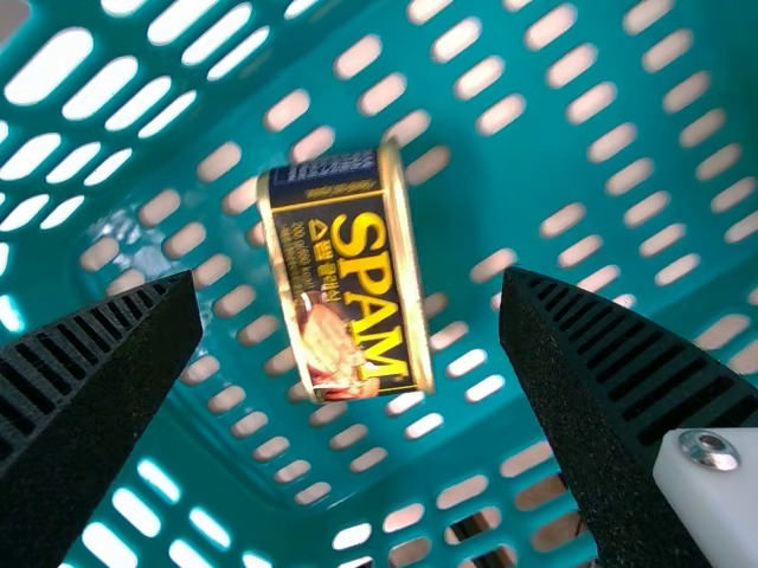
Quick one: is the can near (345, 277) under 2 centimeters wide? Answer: No.
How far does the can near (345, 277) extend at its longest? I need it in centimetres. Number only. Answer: 9.1
